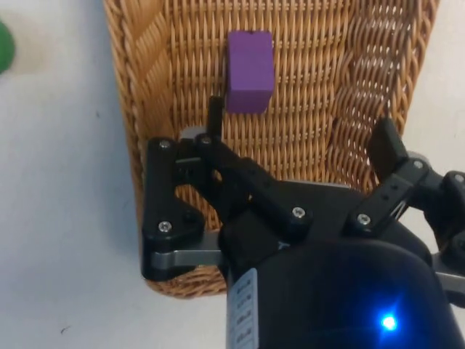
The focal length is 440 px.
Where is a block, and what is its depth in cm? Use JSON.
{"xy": [251, 69], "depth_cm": 29.3}
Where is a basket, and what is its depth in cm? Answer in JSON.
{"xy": [349, 56], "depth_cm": 32.5}
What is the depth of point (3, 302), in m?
0.43
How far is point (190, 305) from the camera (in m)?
0.47
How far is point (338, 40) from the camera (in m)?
0.32
